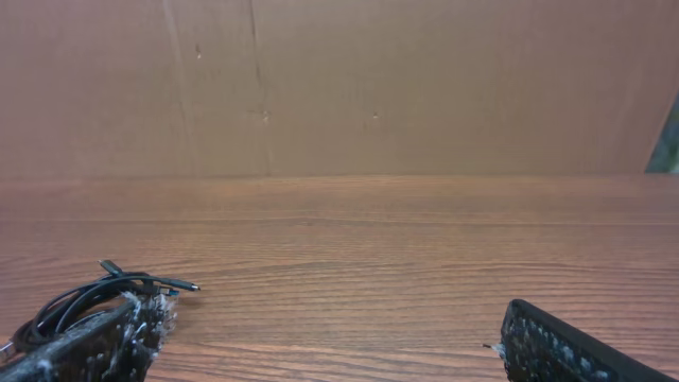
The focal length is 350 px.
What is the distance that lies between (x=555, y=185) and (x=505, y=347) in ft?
1.866

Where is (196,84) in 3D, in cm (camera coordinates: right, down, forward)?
(-24.1, -18.1, 59.2)

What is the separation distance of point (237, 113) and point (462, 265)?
0.444 m

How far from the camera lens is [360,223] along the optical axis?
0.485 metres

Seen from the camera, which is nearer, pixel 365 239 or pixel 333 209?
pixel 365 239

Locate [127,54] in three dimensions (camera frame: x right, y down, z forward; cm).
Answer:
(-35.4, -22.9, 57.9)

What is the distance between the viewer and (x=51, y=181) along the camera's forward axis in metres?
0.679

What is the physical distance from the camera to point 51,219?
21.14 inches

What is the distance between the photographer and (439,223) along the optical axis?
0.476 m

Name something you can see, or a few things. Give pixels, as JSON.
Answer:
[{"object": "cables", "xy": [90, 297]}]

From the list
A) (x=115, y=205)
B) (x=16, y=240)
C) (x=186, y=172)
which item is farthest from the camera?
(x=186, y=172)

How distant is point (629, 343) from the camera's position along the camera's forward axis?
290 millimetres

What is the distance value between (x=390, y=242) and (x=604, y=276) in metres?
0.231

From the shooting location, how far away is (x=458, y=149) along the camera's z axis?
605 millimetres

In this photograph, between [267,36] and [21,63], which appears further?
[21,63]

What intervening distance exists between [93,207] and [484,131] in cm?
67.0

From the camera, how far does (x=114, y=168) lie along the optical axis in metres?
0.673

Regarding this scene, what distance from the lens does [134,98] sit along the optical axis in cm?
61.1
